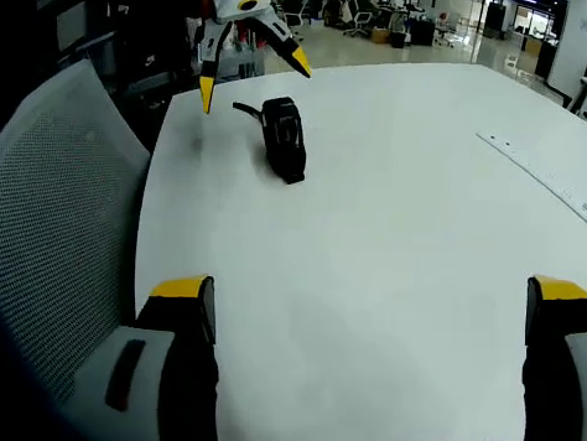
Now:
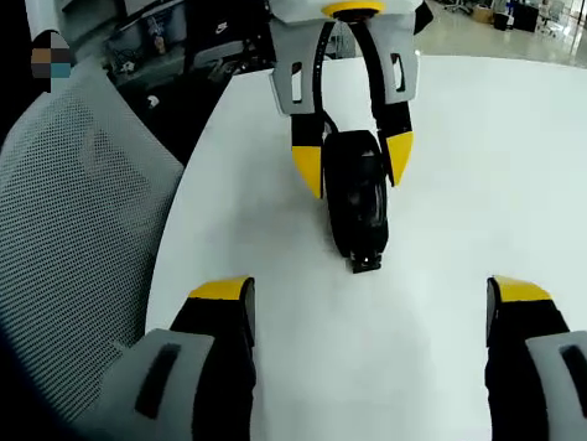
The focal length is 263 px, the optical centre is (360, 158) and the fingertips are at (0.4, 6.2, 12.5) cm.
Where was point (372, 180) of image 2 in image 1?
[292, 116]
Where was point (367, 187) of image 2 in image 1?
[290, 120]
